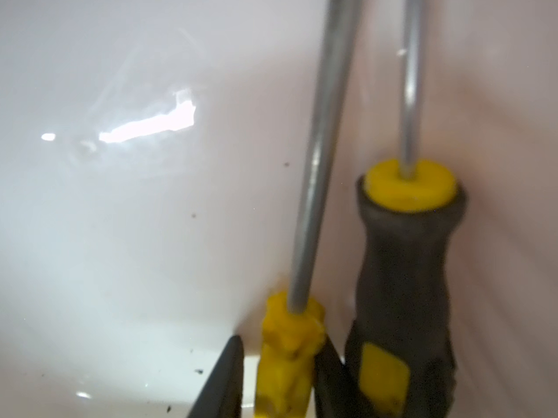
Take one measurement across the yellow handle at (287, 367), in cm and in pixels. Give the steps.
Real size ≈ 1.6 cm
Edge pixels: (258, 365), (314, 370)
Apparent size = √((314 - 258)² + (370 - 365)²) = 56 px
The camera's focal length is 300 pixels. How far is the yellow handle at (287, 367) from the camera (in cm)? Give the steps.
Distance = focal length · real size / apparent size = 300 · 1.6 / 56 = 8.6 cm
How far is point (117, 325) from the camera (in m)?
0.096
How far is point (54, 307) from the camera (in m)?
0.092
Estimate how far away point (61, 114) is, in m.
0.064
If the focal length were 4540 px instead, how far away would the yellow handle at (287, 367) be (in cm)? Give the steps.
Distance = focal length · real size / apparent size = 4540 · 1.6 / 56 = 129.7 cm
